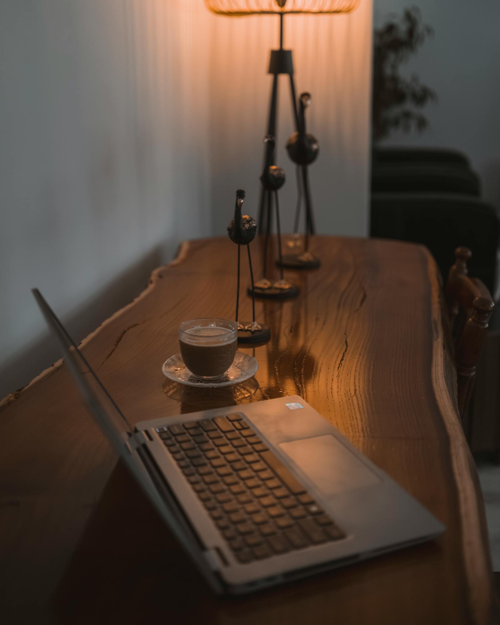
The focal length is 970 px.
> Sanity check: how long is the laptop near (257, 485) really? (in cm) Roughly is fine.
Roughly 43 cm
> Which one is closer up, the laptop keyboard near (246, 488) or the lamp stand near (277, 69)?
The laptop keyboard
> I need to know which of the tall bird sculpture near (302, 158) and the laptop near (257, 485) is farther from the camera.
The tall bird sculpture
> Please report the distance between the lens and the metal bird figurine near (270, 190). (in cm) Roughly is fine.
Roughly 151 cm
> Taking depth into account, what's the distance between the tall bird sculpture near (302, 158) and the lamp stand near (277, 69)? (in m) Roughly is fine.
Roughly 0.30 m
